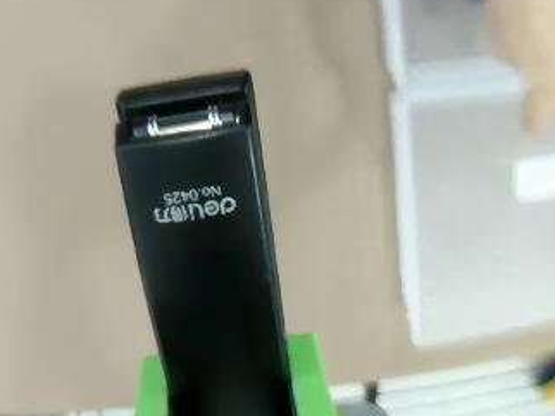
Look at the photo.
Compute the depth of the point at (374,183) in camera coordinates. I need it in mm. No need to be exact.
536

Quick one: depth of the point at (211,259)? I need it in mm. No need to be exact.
121

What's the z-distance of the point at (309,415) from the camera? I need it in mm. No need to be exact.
119

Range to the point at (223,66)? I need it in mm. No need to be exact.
493

